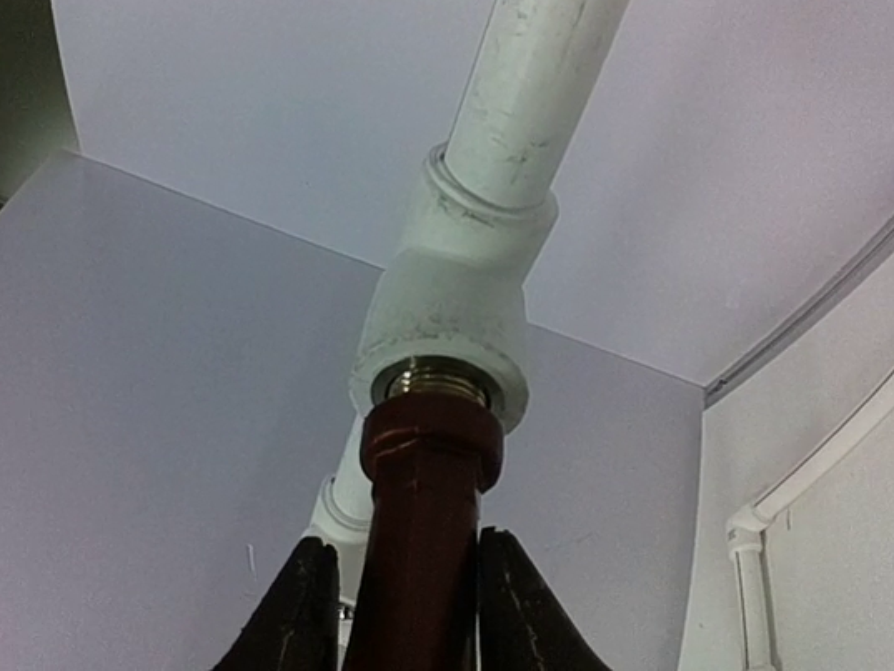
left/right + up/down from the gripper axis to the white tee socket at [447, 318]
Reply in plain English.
The sideways and vertical offset from the gripper's axis to the white tee socket at [447, 318] is 0.6cm right and 3.2cm up.
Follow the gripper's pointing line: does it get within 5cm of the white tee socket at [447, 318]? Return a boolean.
true
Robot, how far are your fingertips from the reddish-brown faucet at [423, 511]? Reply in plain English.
The distance separating the reddish-brown faucet at [423, 511] from the fingertips is 1.3cm.
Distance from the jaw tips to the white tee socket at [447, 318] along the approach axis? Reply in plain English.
Moving straight along its axis, the tool tip reaches the level of the white tee socket at [447, 318] after 3.2cm.
